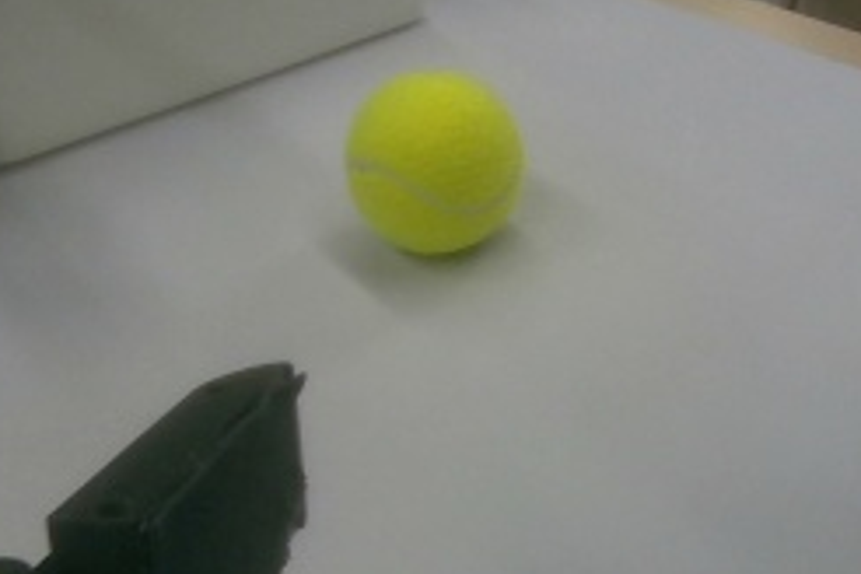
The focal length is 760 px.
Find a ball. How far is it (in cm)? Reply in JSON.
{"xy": [435, 159], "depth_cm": 26.2}
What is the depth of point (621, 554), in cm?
21.1
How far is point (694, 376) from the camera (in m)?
0.26
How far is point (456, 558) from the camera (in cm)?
21.1
